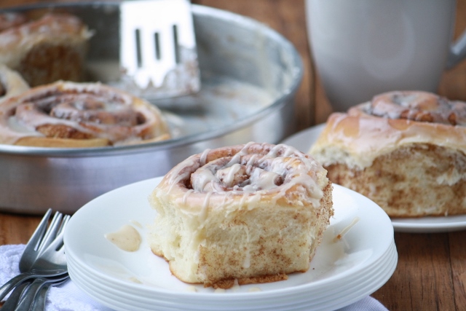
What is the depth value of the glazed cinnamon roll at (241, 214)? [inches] 17.5 inches
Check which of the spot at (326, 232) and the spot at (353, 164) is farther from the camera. the spot at (353, 164)
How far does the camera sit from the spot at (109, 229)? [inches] 19.0 inches
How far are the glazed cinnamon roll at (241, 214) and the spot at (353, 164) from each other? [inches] 5.2 inches
